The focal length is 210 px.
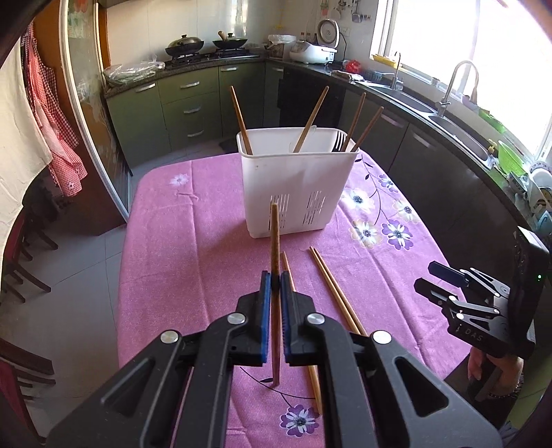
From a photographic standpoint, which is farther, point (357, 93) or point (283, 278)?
point (357, 93)

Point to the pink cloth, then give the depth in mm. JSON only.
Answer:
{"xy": [193, 262], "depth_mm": 302}

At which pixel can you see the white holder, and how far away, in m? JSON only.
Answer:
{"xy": [296, 186], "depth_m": 0.256}

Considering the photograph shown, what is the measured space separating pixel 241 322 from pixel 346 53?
6.287 feet

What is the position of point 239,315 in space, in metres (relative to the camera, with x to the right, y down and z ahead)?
(-0.014, 0.037, 0.081)

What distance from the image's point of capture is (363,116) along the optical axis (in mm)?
895

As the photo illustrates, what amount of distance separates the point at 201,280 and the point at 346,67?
1637mm

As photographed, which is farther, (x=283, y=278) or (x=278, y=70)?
(x=278, y=70)

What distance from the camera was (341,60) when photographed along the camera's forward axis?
1.249 meters

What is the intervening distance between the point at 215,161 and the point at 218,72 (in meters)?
1.323

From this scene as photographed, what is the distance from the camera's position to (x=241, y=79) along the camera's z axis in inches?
54.92

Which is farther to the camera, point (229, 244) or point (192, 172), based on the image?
point (192, 172)

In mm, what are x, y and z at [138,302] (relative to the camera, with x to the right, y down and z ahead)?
(-198, 113, 251)

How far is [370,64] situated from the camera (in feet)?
3.683

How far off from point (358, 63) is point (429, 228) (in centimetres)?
126.6

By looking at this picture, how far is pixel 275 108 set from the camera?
5.152ft

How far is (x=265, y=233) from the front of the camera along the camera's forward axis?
326 millimetres

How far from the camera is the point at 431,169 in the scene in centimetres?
69.1

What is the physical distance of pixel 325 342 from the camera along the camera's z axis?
0.217ft
